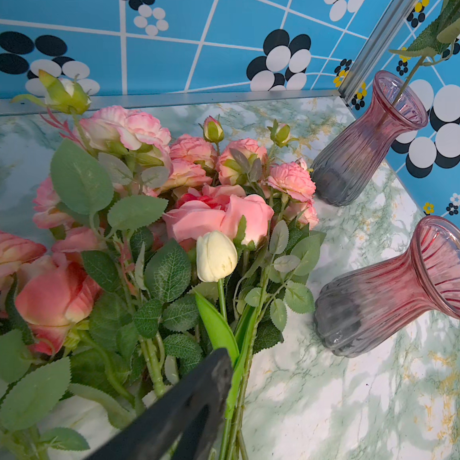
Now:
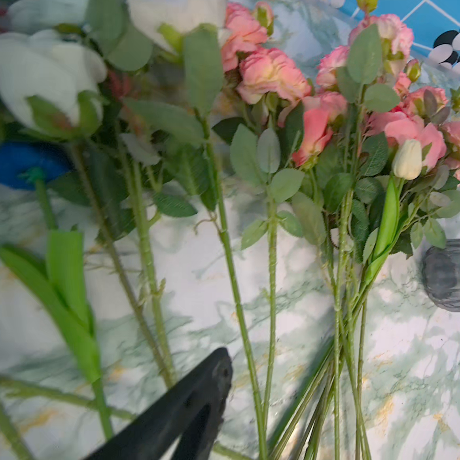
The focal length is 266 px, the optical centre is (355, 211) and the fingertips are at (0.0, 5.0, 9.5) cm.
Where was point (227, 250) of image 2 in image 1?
out of view
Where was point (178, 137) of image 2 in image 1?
out of view
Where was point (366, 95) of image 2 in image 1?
[112, 219]
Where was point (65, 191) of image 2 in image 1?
out of view
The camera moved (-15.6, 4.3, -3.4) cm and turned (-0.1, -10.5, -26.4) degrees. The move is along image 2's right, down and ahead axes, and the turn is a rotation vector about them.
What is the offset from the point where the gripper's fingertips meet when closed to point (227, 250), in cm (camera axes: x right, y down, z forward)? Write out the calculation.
Same point in image 1: out of view, so can't triangulate
Estimated depth ≈ 22.5 cm
Right of the camera ≈ -10.9 cm
Down from the camera ≈ 3.1 cm
Offset = (right, down, depth) − fingertips = (-10.9, 3.1, 22.5) − (0.0, 5.0, 9.5) = (-10.9, -1.9, 13.0) cm
Between the fingers? no
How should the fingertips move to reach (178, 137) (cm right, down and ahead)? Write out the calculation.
Same point in image 1: out of view, so can't triangulate
Estimated depth ≈ 20.7 cm
Right of the camera ≈ -13.9 cm
Down from the camera ≈ -5.4 cm
Offset = (right, down, depth) − fingertips = (-13.9, -5.4, 20.7) − (0.0, 5.0, 9.5) = (-13.9, -10.4, 11.2) cm
Between the fingers? no
